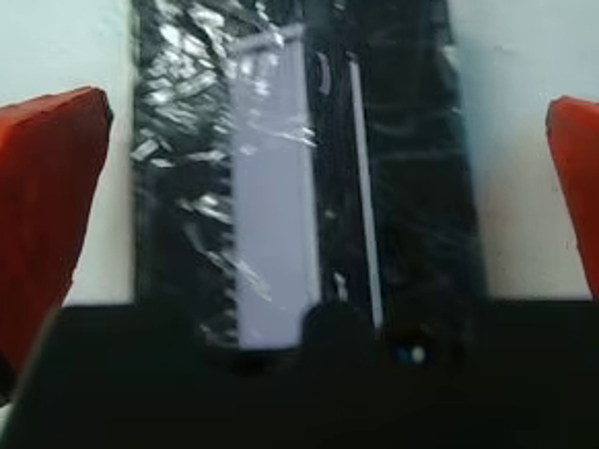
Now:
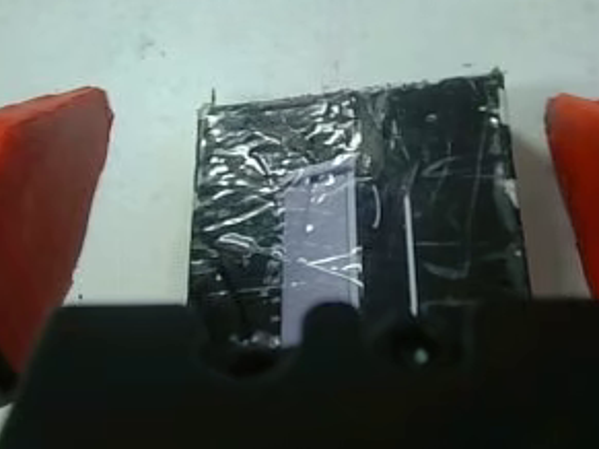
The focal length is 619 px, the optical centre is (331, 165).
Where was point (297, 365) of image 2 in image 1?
on the gripper
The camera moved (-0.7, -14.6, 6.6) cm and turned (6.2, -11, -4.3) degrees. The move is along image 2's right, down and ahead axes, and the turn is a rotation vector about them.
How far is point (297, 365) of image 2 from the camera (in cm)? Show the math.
Same point in image 1: it moves with the camera, so can't triangulate
Estimated depth: about 5.5 cm
